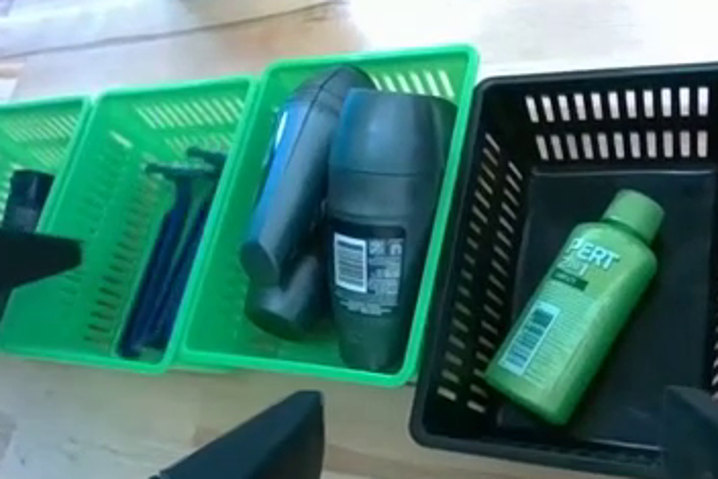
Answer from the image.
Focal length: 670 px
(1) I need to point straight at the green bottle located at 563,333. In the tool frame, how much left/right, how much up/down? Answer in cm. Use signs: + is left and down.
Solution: (-3.5, 4.3)
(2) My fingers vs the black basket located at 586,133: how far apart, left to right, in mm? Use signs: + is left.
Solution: -50
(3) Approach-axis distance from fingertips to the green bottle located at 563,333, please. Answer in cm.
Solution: 14.2
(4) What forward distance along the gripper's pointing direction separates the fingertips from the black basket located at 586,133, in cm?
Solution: 20.1
